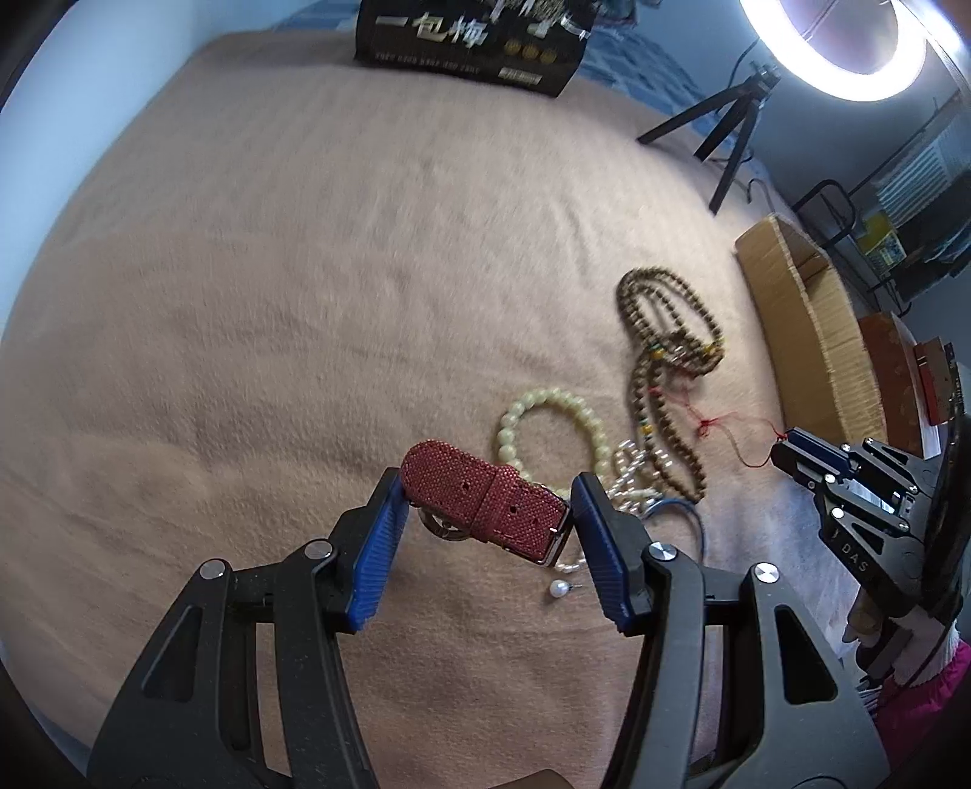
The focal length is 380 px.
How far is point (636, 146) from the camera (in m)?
0.339
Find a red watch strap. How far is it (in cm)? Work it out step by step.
Position in the image: (490, 502)
Endpoints: (466, 530), (501, 465)
Apparent size = sqrt((501 - 466)^2 + (530 - 465)^2) = 74 px
True size: about 2.1 cm
Distance from the camera = focal length * true size / apparent size = 380 * 2.1 / 74 = 10.8 cm
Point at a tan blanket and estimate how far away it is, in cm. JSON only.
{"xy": [318, 264], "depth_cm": 18.3}
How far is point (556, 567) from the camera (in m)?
0.164
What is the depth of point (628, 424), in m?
0.203
